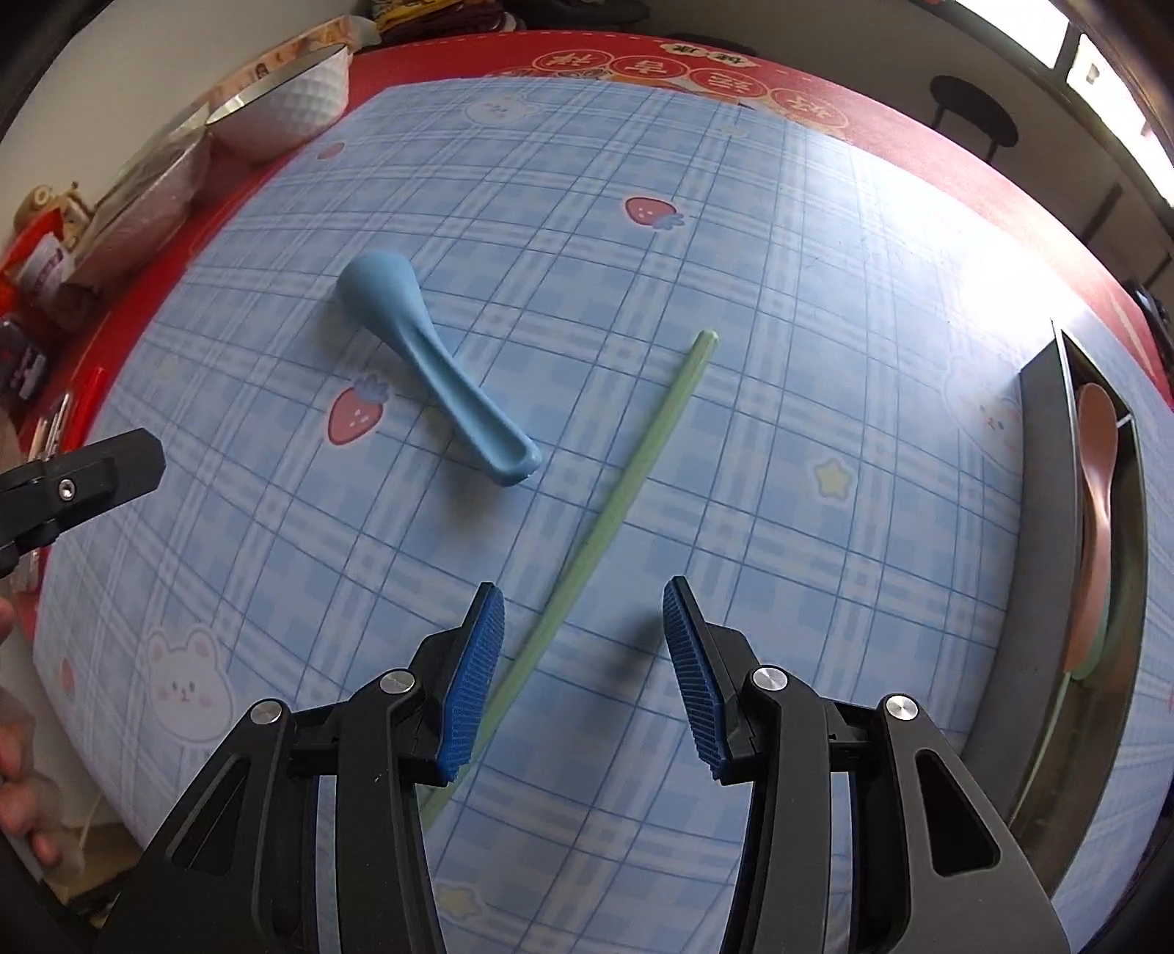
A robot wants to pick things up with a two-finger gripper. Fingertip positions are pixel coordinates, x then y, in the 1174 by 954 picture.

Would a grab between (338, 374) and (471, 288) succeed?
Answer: Yes

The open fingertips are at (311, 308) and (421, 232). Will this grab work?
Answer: No

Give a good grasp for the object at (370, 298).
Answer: [[349, 382], [478, 313]]

